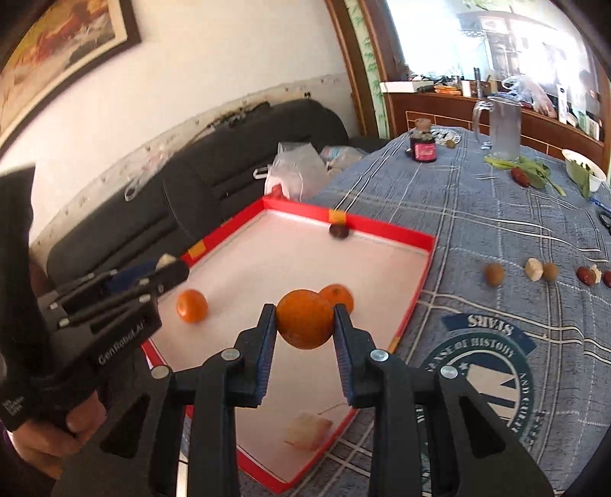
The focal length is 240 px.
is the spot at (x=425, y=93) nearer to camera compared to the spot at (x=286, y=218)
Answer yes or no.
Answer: no
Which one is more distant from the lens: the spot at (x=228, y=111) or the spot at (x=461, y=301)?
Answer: the spot at (x=228, y=111)
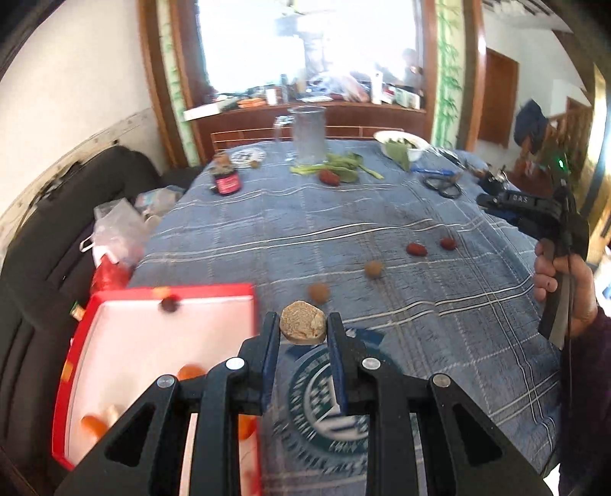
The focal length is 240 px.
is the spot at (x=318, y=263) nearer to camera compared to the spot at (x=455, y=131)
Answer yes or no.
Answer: yes
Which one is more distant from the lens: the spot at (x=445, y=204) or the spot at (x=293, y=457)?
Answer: the spot at (x=445, y=204)
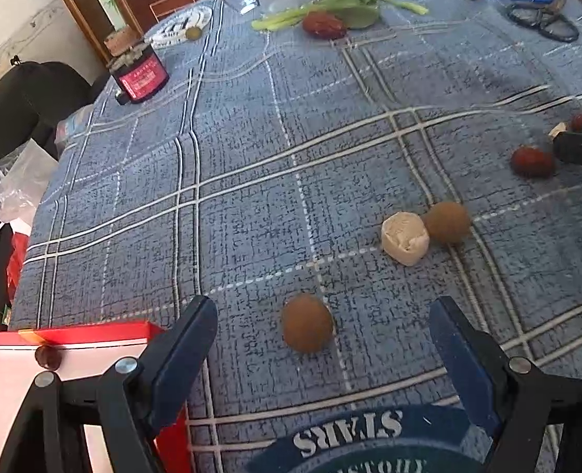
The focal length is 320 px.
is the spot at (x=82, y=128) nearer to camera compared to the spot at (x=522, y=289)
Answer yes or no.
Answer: no
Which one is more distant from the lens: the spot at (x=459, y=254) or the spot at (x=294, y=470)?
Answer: the spot at (x=459, y=254)
